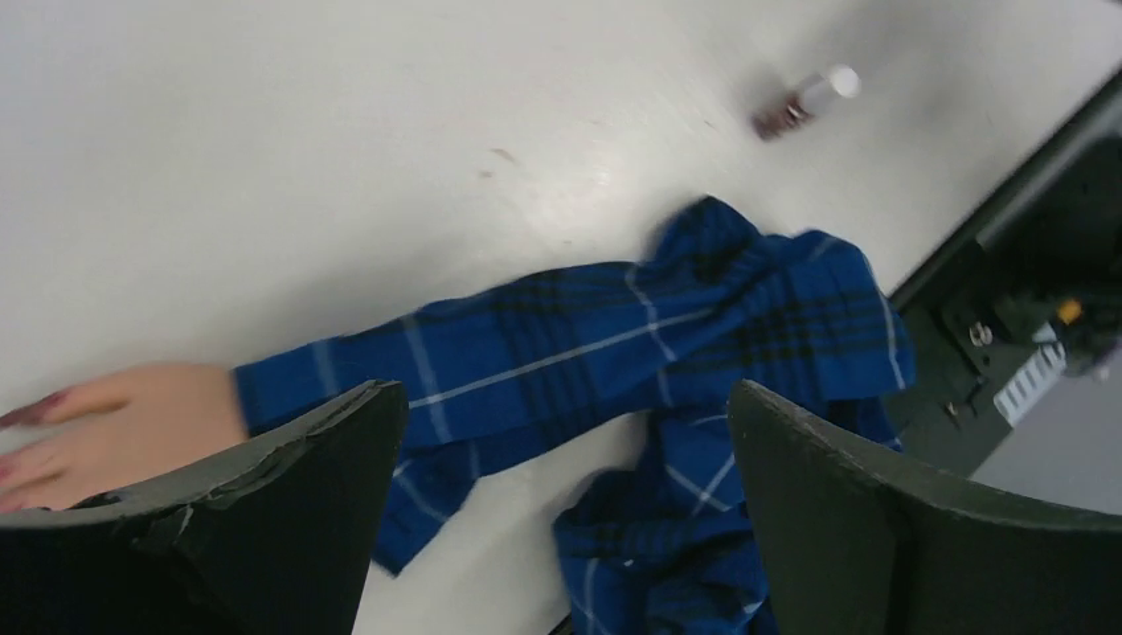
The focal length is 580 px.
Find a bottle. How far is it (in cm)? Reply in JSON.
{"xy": [827, 86], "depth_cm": 30.3}
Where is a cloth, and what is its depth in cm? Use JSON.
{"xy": [590, 343], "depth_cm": 30.2}
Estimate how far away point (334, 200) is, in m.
0.313
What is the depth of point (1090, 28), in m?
0.401
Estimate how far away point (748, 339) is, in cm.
30.9
